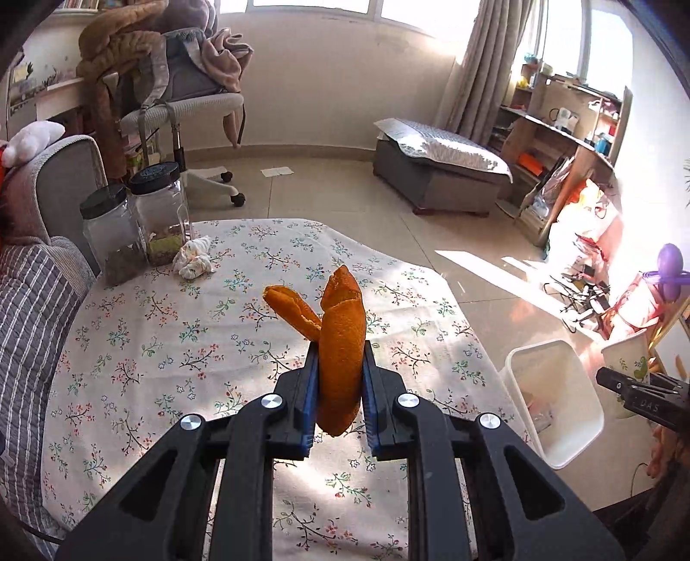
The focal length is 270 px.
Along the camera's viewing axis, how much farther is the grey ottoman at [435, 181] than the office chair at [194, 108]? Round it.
17 in farther.

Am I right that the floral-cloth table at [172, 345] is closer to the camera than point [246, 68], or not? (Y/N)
Y

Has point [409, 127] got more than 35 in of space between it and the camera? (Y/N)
Y

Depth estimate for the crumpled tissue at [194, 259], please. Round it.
15 in, roughly.

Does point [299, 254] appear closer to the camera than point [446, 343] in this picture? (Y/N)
N

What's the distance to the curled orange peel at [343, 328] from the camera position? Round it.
Around 4 in.

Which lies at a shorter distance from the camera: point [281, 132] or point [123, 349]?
Point [123, 349].

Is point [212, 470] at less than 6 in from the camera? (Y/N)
Y

